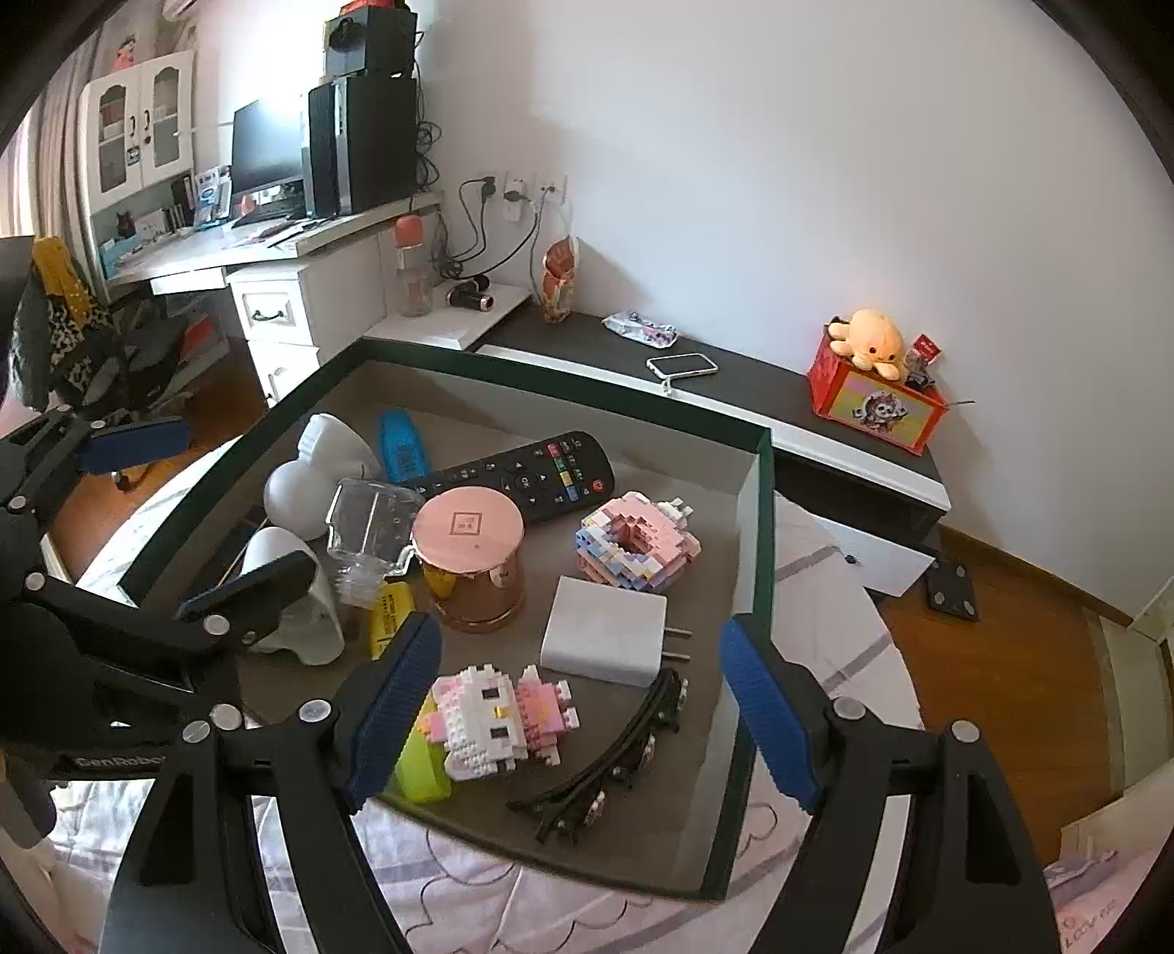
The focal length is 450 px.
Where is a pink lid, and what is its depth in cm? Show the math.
Position in the image: (470, 528)
Opposite edges: (413, 530), (523, 530)
Apparent size = 523 - 413 = 110 px
True size ≈ 4.5 cm
Depth = focal length × true size / apparent size = 450 × 4.5 / 110 = 18.4 cm
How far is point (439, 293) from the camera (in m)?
1.10
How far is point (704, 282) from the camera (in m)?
1.01
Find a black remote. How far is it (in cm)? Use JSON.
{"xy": [560, 475], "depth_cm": 25.0}
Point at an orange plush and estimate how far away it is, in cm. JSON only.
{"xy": [870, 339], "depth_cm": 78.5}
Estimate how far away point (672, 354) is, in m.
1.03
